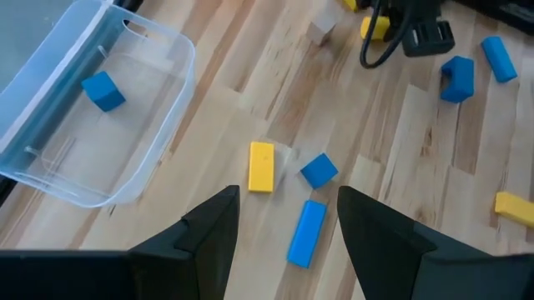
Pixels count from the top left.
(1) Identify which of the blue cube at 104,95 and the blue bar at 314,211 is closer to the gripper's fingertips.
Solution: the blue bar
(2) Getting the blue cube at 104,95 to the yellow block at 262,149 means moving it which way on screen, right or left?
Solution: right
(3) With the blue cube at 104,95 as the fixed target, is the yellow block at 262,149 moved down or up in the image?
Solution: up
